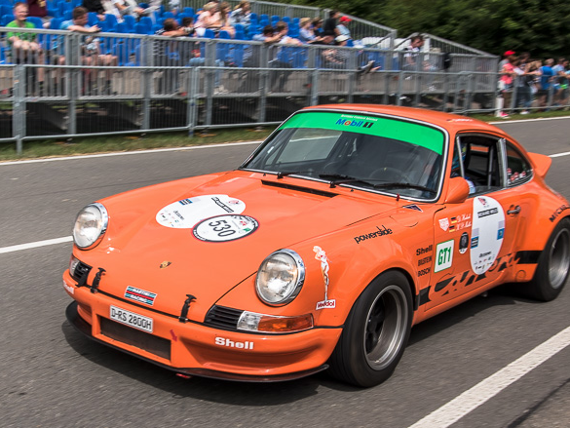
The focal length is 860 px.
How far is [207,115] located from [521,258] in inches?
399

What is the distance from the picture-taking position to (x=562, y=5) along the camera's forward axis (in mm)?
42284

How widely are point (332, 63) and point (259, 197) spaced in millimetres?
14063

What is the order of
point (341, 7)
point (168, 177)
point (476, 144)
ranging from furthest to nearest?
point (341, 7) → point (168, 177) → point (476, 144)

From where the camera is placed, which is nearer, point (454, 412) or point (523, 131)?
point (454, 412)

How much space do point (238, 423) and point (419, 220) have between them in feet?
5.71

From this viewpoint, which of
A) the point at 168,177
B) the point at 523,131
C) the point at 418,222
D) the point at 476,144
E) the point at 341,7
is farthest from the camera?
the point at 341,7

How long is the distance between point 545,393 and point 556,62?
38086 mm

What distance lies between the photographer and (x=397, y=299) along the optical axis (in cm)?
502

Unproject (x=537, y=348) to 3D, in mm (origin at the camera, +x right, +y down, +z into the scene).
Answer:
(1682, 904, 5856)

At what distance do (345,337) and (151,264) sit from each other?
1120mm

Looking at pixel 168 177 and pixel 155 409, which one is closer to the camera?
pixel 155 409

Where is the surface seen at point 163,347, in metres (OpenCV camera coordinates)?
(-0.63, 0.69, 4.42)

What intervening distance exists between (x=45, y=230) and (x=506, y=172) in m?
4.11

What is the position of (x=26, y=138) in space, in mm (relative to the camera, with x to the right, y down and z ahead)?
(-3824, -1113, 12628)

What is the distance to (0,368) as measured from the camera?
183 inches

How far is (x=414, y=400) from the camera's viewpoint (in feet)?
15.7

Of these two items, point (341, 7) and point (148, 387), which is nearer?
point (148, 387)

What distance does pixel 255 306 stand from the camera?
4.36m

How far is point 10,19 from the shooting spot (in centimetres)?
1556

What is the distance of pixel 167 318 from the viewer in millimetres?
4380

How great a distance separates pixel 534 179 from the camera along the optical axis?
697 cm

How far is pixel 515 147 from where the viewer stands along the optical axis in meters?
6.82
